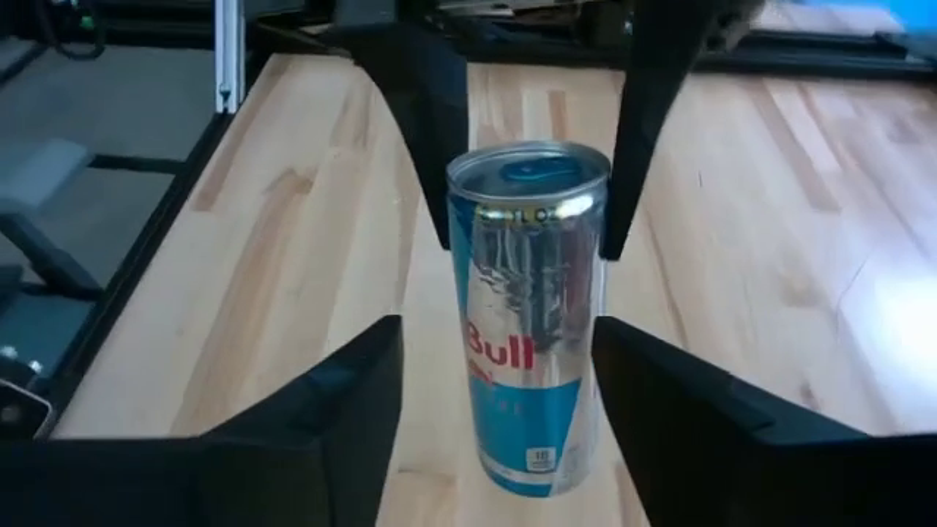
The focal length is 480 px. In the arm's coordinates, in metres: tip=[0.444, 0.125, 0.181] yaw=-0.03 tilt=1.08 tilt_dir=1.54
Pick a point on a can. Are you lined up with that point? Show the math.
Can: at (529, 337)
Going straight down, the gripper lands at: (495, 465)
Offset right in the image ≈ 0.008 m
Offset up in the image ≈ 0.021 m
Image right, in the arm's axes = (cos(yaw), sin(yaw)) = (cos(-0.03), sin(-0.03)) = (1.000, -0.030)
Image up, in the arm's axes = (-sin(yaw), cos(yaw)) = (0.030, 1.000)
Move = offset right × image right + offset up × image up = 0.008 × (1.000, -0.030) + 0.021 × (0.030, 1.000) = (0.009, 0.021) m
New position = tip + move = (0.444, 0.125) + (0.009, 0.021) = (0.453, 0.146) m
Length of the move = √(0.009² + 0.021²) = 0.023 m
Lined up (within 0.02 m)? 0.023 ≥ 0.02, so no
